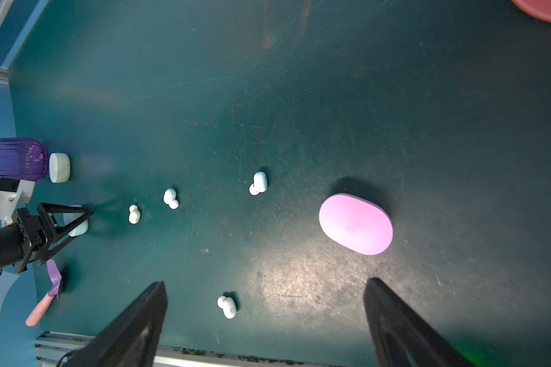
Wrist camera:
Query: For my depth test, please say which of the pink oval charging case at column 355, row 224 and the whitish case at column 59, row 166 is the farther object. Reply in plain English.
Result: Of the pink oval charging case at column 355, row 224 and the whitish case at column 59, row 166, the more distant from the viewpoint is the whitish case.
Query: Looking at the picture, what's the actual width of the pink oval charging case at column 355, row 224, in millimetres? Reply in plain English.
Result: The pink oval charging case at column 355, row 224 measures 40 millimetres across.
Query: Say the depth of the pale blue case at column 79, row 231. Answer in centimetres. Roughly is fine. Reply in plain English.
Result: The pale blue case at column 79, row 231 has a depth from the camera of 43 centimetres.
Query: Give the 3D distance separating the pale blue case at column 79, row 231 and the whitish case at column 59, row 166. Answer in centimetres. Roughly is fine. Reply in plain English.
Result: distance from the pale blue case at column 79, row 231 to the whitish case at column 59, row 166 is roughly 14 centimetres
